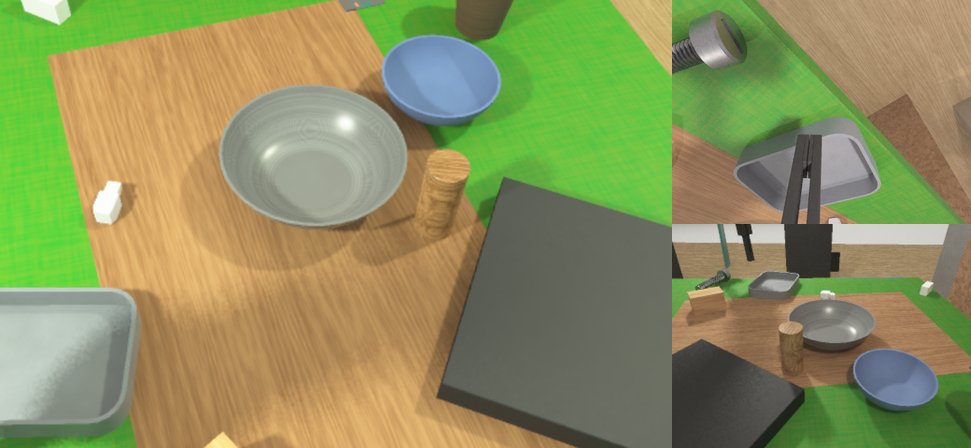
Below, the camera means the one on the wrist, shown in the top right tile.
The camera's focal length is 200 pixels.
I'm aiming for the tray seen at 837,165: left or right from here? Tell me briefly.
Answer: Right, I think.
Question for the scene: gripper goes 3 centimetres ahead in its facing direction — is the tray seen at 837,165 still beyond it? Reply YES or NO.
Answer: YES
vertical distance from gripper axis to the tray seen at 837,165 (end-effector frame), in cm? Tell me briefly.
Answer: Just 9.7 centimetres down.
